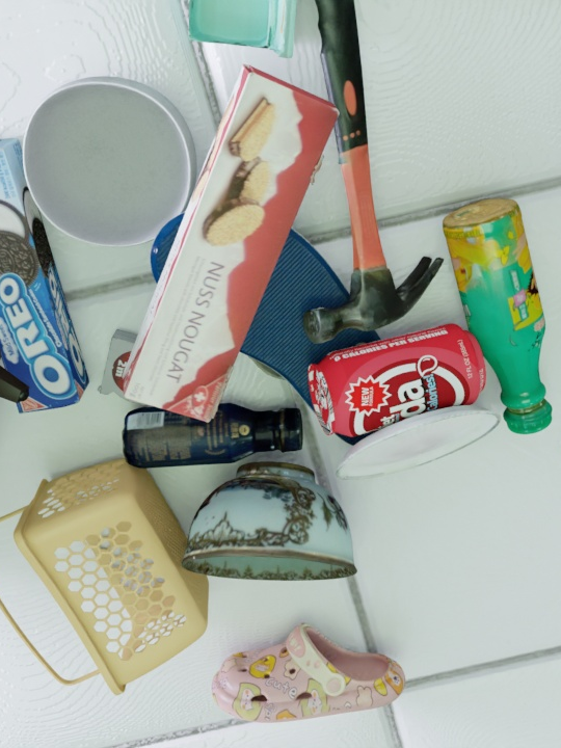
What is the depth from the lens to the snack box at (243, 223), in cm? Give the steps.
Opposite edges: (292, 85), (162, 407)
Real size parallel to the image plane ≈ 26.9 cm
Size in the image = √((292 − 162)² + (407 − 85)²) = 347 px
Focal length ≈ 950 px
Depth = focal length × real size / size in the image = 950 × 26.9 / 347 = 73.6 cm
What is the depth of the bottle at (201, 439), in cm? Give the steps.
Opposite edges: (122, 438), (302, 431)
Real size parallel to the image plane ≈ 16.4 cm
Size in the image = √((302 − 122)² + (438 − 431)²) = 180 px
Depth = focal length × real size / size in the image = 950 × 16.4 / 180 = 86.6 cm
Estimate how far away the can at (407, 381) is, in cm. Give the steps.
Opposite edges: (310, 402), (482, 352)
Real size parallel to the image plane ≈ 15.5 cm
Size in the image = √((482 − 310)² + (402 − 352)²) = 179 px
Depth = focal length × real size / size in the image = 950 × 15.5 / 179 = 82.3 cm
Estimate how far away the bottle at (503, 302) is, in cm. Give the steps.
Opposite edges: (477, 201), (535, 432)
Real size parallel to the image plane ≈ 21.1 cm
Size in the image = √((535 − 477)² + (432 − 201)²) = 238 px
Depth = focal length × real size / size in the image = 950 × 21.1 / 238 = 84.2 cm
